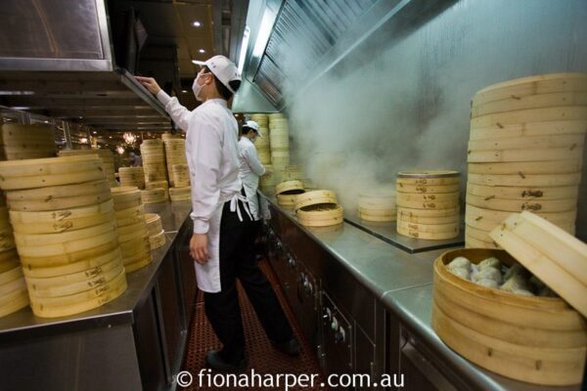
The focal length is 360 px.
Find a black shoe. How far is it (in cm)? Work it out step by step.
Location: (222, 364)
Edges: (205, 358), (244, 369)
Size in pixels = √((244 − 205)² + (369 − 358)²) = 41 px
Actual size ≈ 21.2 cm
Distance from the camera = focal length × actual size / size in pixels = 360 × 21.2 / 41 = 186.1 cm
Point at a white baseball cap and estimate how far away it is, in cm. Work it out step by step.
Location: (224, 71)
Edges: (211, 58), (238, 88)
Size in pixels = √((238 − 211)² + (88 − 58)²) = 40 px
Actual size ≈ 19.0 cm
Distance from the camera = focal length × actual size / size in pixels = 360 × 19.0 / 40 = 171.0 cm
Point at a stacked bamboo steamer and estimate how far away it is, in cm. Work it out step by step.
Location: (525, 152)
Edges: (488, 245), (557, 73)
Size in pixels = √((557 − 488)² + (245 − 73)²) = 185 px
Actual size ≈ 54.9 cm
Distance from the camera = focal length × actual size / size in pixels = 360 × 54.9 / 185 = 106.8 cm
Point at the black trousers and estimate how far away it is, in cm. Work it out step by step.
Location: (250, 283)
Edges: (229, 203), (243, 356)
Size in pixels = √((243 − 229)² + (356 − 203)²) = 154 px
Actual size ≈ 79.5 cm
Distance from the camera = focal length × actual size / size in pixels = 360 × 79.5 / 154 = 185.8 cm
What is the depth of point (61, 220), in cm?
105.4
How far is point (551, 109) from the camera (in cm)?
100.5
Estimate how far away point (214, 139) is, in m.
1.550
